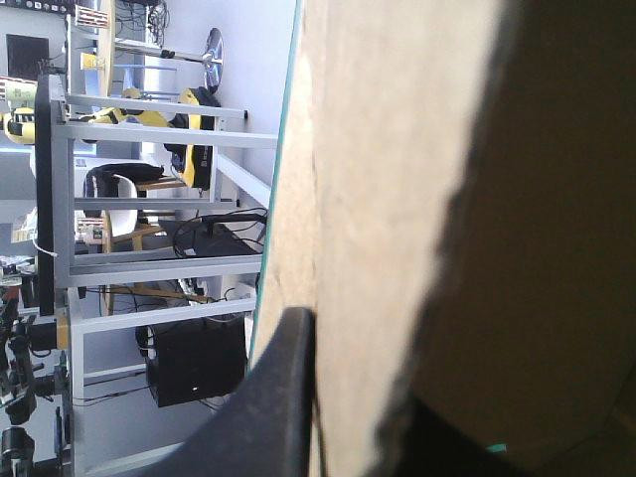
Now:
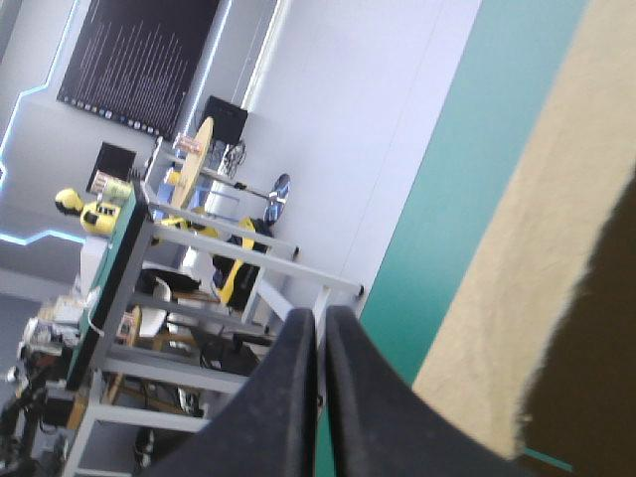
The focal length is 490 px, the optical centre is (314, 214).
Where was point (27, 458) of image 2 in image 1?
[32, 381]
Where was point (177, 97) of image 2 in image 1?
out of view
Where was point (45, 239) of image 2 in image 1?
out of view
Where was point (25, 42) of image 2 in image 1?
out of view
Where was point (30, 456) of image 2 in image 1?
[35, 378]
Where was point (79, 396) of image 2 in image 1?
[59, 317]
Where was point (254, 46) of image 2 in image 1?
out of view
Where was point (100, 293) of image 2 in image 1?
[34, 213]
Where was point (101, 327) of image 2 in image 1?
[52, 249]
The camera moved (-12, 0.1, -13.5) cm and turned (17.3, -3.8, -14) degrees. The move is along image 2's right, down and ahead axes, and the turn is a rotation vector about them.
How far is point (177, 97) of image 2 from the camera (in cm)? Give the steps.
In image 1: out of view, so can't triangulate
Estimated depth ≈ 586.6 cm
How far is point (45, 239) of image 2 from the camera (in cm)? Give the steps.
In image 1: out of view, so can't triangulate
Estimated depth ≈ 555.2 cm
